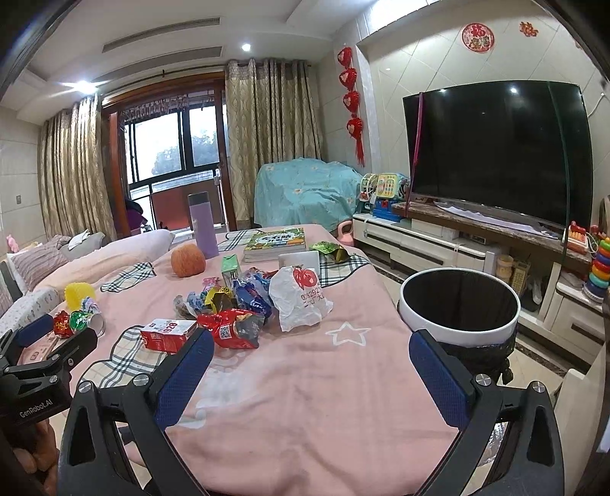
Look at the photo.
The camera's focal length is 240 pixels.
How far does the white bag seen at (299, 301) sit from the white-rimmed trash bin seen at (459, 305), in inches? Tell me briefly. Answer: Estimated: 12.4 in.
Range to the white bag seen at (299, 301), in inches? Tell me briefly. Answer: About 12.3 in from the camera.
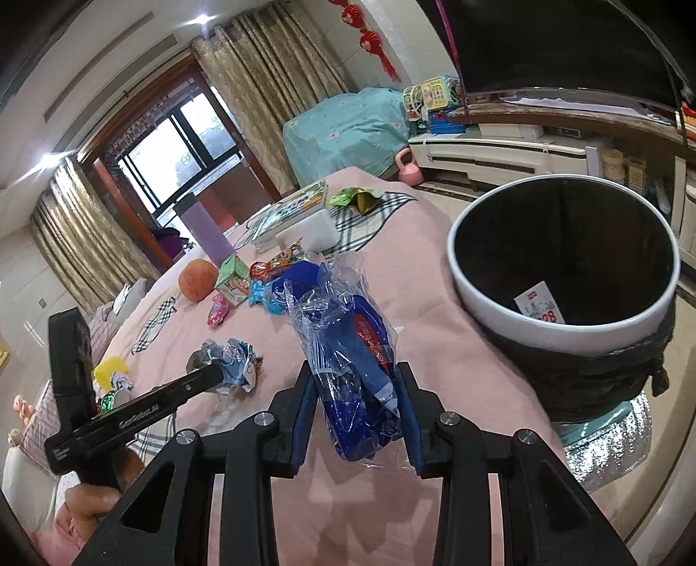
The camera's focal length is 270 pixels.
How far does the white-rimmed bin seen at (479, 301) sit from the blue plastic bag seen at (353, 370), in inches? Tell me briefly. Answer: Estimated: 3.7 in.
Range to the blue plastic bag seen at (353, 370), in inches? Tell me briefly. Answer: About 3.9 in from the camera.
